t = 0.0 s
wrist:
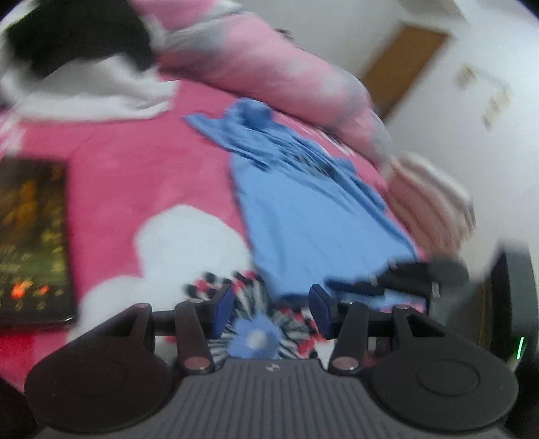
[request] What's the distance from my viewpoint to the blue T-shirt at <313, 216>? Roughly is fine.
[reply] Estimated at 364 mm.
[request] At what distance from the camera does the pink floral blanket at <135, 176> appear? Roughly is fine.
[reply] Somewhere near 218 mm.
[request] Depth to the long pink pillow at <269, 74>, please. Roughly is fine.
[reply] Maybe 625 mm.
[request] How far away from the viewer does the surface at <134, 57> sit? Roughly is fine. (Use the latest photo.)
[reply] The surface at <134, 57> sits about 281 mm away.
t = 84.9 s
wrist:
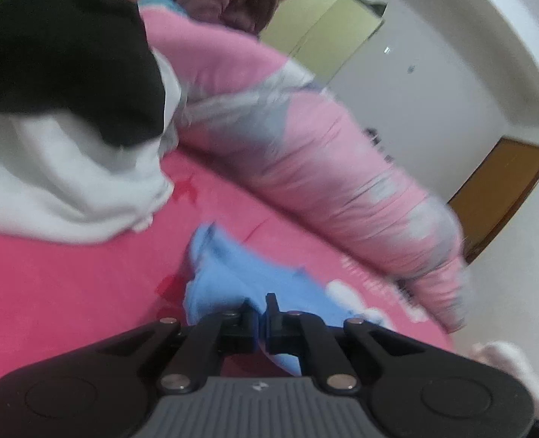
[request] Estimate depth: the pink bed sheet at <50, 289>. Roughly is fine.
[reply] The camera is 150 mm from the pink bed sheet at <50, 289>.
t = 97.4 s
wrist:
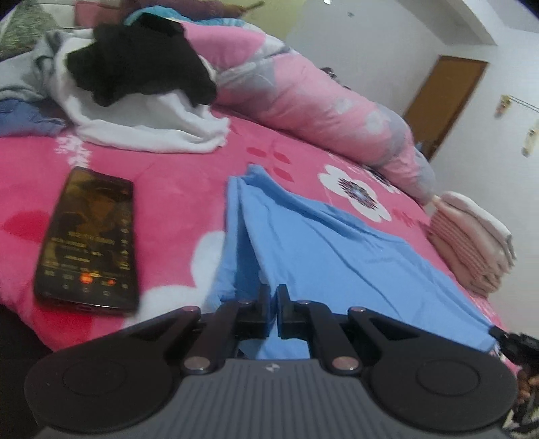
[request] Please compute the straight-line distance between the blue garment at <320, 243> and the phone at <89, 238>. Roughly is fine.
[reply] 259 mm or so.
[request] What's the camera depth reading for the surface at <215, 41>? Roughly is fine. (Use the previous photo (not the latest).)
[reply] 413 mm.
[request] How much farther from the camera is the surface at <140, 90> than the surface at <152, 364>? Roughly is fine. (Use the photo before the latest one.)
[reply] Close to 186 mm.
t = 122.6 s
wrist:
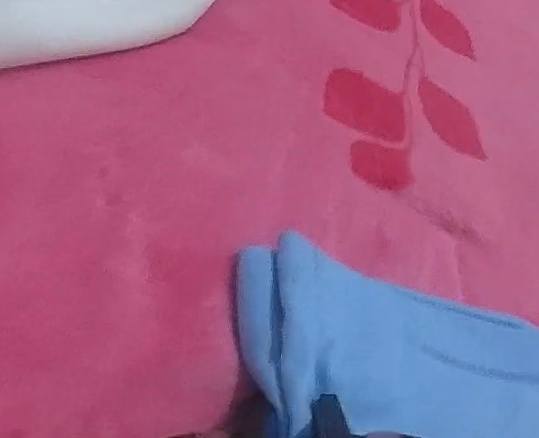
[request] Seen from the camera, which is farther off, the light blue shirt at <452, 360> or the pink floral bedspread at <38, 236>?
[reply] The light blue shirt, by depth.
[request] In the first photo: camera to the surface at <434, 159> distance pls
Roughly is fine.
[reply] About 1565 mm.
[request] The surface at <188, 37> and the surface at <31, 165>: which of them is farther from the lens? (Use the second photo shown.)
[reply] The surface at <188, 37> is deeper.
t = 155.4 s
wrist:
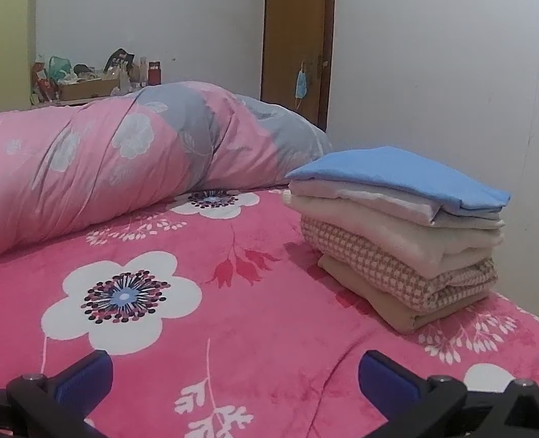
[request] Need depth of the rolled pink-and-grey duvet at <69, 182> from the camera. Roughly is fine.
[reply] About 673 mm from the camera.
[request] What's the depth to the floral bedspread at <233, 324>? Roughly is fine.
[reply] 519 mm or so.
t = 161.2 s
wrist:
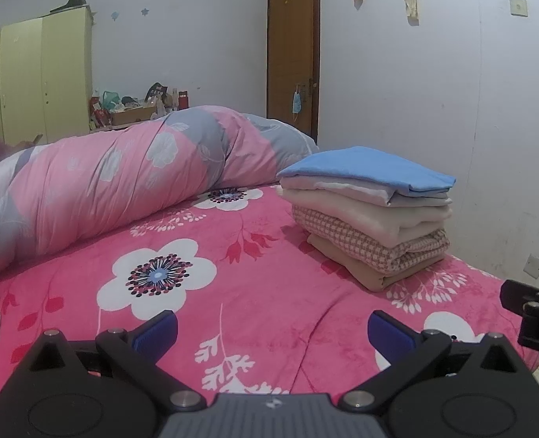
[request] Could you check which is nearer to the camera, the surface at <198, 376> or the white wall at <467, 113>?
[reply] the surface at <198, 376>
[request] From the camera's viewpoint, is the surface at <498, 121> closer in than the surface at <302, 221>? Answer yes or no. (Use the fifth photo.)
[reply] No.
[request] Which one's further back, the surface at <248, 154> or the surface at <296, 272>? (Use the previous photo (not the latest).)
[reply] The farther one is the surface at <248, 154>.
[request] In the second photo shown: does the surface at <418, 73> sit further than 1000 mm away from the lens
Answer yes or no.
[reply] Yes.
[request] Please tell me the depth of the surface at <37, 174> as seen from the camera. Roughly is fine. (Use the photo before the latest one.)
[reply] 627 mm from the camera.
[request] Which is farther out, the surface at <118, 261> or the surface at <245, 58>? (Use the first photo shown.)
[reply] The surface at <245, 58> is more distant.
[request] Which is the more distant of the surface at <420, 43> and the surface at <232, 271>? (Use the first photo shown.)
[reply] The more distant is the surface at <420, 43>.
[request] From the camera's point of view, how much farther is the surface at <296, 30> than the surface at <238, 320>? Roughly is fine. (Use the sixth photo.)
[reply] By about 1623 mm.
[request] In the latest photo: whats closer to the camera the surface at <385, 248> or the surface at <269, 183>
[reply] Pretty sure it's the surface at <385, 248>.
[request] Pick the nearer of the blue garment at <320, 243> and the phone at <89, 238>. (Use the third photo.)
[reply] the phone
